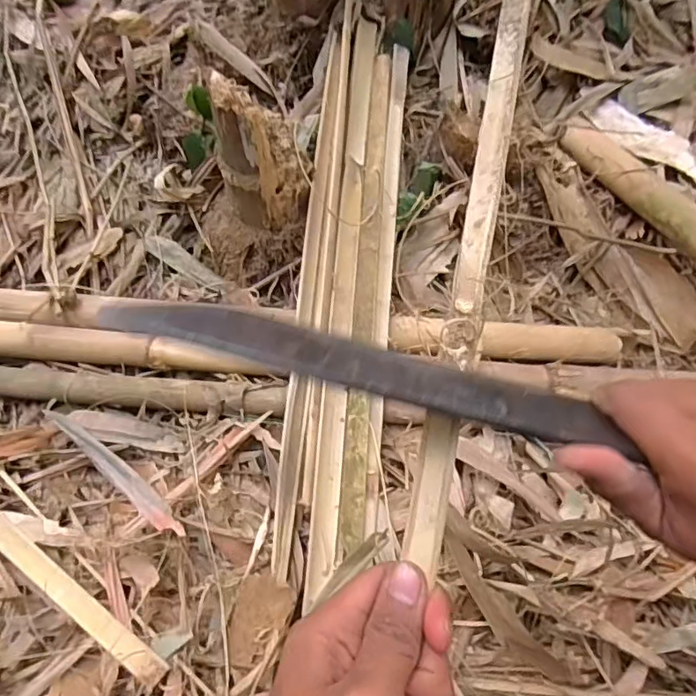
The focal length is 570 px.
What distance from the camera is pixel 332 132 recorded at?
77.3 centimetres

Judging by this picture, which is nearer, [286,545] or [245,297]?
[286,545]

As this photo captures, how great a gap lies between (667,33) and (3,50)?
1.183 metres

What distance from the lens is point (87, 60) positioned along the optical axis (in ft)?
3.600

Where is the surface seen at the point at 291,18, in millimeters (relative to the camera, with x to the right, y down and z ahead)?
(-87, -506, 868)

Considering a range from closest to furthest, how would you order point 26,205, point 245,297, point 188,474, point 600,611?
1. point 600,611
2. point 188,474
3. point 245,297
4. point 26,205

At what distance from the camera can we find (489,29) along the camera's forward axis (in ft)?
2.909

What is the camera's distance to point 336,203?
29.00 inches

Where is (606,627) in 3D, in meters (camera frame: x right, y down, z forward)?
(0.248, 0.268, 0.542)

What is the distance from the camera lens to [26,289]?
785mm

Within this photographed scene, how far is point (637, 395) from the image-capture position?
249 millimetres

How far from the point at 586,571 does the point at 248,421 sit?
0.404m

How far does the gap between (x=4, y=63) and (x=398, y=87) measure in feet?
2.478

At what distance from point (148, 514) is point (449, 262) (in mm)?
490

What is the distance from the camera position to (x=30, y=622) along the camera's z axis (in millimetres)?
559

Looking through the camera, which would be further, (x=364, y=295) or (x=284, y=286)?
(x=284, y=286)

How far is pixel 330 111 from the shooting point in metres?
0.791

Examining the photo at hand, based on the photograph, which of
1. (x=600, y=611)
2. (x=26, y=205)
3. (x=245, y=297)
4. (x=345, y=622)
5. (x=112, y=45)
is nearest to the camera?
(x=345, y=622)

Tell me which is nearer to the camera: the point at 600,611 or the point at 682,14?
the point at 600,611

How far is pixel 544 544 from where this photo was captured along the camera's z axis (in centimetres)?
61.5

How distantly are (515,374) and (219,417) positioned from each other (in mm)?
371

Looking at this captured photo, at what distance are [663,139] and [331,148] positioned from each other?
50.0cm

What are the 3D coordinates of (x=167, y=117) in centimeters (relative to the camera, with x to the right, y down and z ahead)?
(-31.1, -39.8, 97.7)
